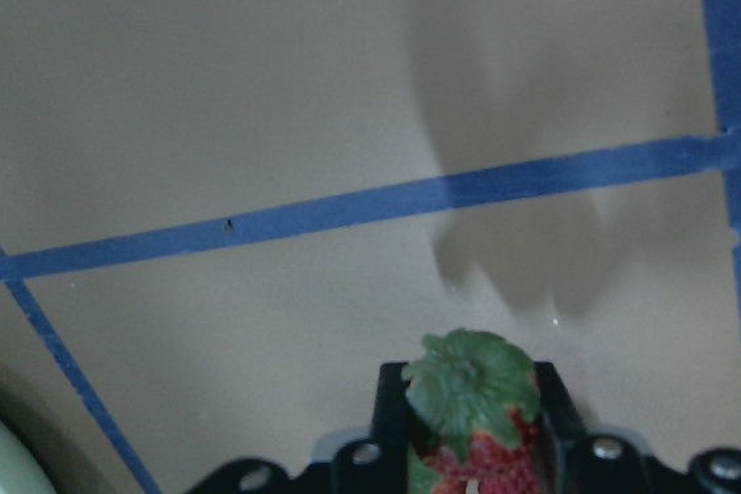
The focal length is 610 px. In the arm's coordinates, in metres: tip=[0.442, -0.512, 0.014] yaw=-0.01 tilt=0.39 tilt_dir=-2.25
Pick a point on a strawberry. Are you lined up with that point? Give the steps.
Strawberry: pixel (474, 392)
Where the gripper would land: (480, 352)
Offset right in the image ≈ 0.006 m
Offset up in the image ≈ 0.025 m (measured parallel to the ground, though from here the point appears below the landing spot)
Image right, in the arm's axes = (cos(yaw), sin(yaw)) = (cos(-0.01), sin(-0.01)) = (1.000, -0.010)
Image up, in the arm's axes = (-sin(yaw), cos(yaw)) = (0.010, 1.000)
Move = offset right * image right + offset up * image up = 0.006 * (1.000, -0.010) + 0.025 * (0.010, 1.000) = (0.006, 0.025) m
New position = tip + move = (0.442, -0.512) + (0.006, 0.025) = (0.448, -0.487) m
Length of the move = sqrt(0.006^2 + 0.025^2) = 0.026 m
Lined up (within 0.02 m)? 0.026 >= 0.02, so no
